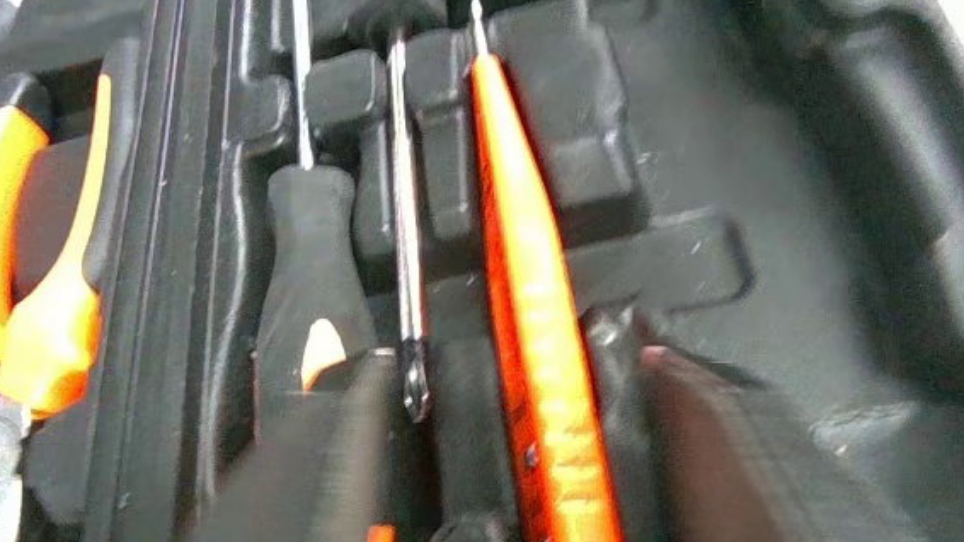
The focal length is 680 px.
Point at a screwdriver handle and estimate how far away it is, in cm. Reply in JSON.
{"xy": [317, 314], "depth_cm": 11.6}
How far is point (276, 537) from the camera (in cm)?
6.1
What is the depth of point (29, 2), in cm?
17.6
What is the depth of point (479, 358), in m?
0.115
